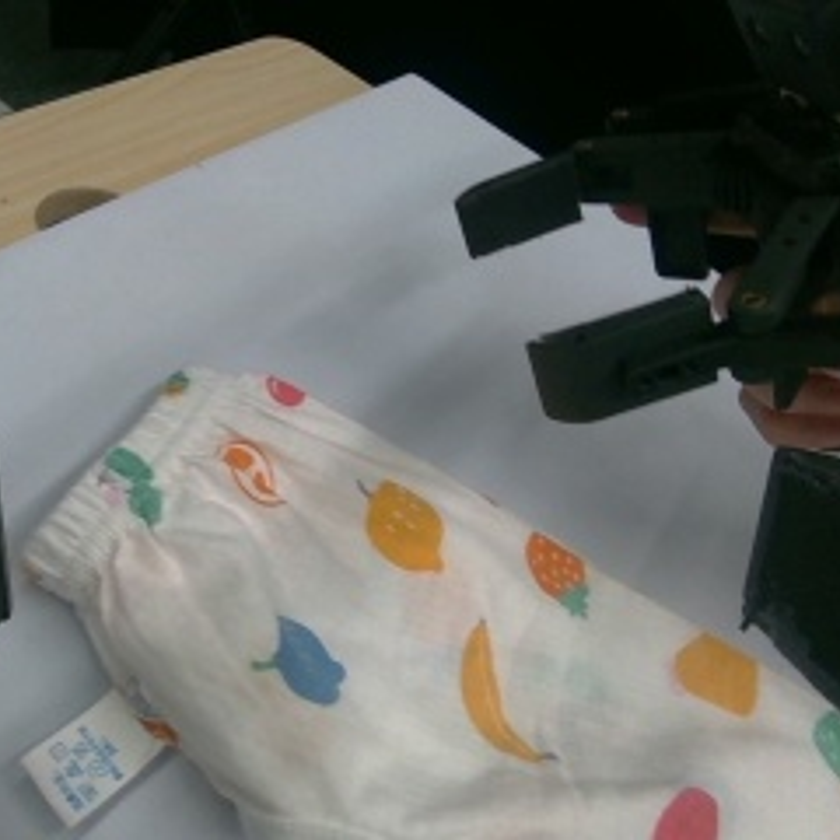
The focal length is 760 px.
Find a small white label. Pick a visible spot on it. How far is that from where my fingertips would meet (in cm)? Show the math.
Where the fingertips would meet: at (372, 470), depth ≈ 11.4 cm
Small white label: at (92, 768), depth ≈ 18.9 cm
Ahead = object depth − fingertip depth = 18.9 − 11.4 = 7.5 cm
Right of the fingertips ≈ -6.3 cm
Down from the fingertips ≈ 7.9 cm
Distance = √(ahead² + right² + down²) = √(7.5² + (-6.3)² + 7.9²) = 12.6 cm
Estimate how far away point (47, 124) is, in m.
0.388
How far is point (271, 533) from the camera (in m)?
0.220
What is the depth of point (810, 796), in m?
0.242
